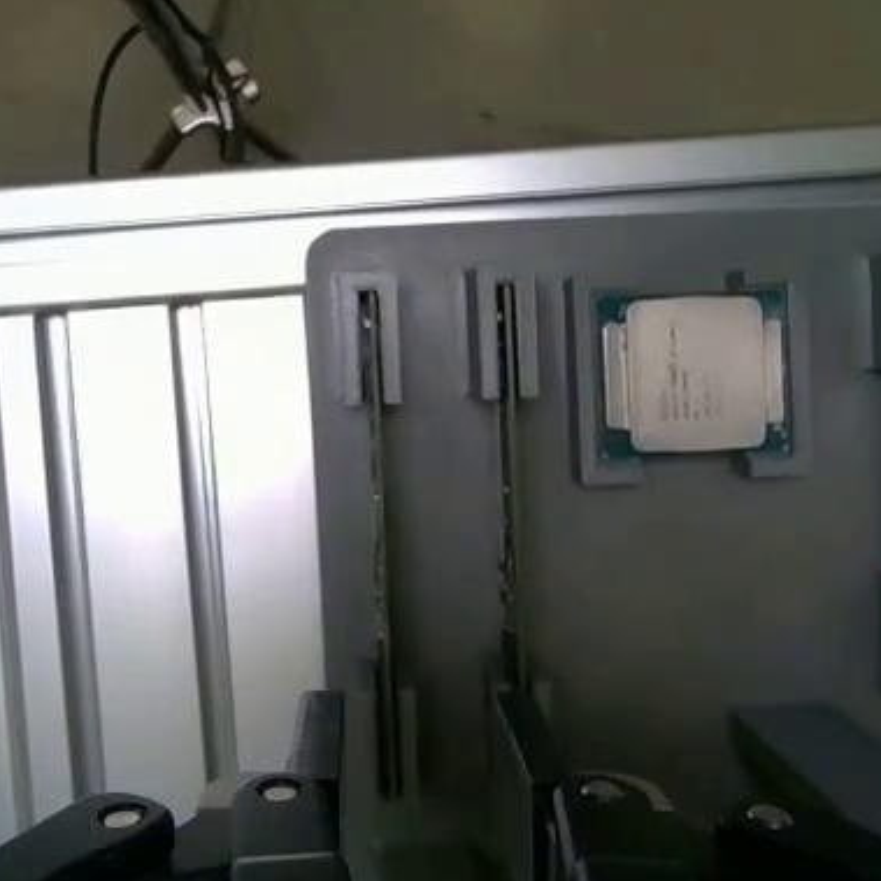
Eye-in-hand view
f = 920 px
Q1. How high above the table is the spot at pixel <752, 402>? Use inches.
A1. about 0.9 inches

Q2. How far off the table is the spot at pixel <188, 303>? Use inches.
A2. about 0.0 inches

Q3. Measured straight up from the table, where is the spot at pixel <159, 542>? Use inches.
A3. about 0.0 inches

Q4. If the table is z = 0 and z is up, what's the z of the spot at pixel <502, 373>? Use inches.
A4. about 1.0 inches

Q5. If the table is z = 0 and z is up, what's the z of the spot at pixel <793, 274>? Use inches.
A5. about 0.6 inches

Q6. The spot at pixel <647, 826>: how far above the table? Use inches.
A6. about 7.1 inches

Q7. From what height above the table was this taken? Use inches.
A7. about 10.6 inches

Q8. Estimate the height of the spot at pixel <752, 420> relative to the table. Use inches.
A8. about 0.9 inches

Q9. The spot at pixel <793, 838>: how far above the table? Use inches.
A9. about 7.2 inches

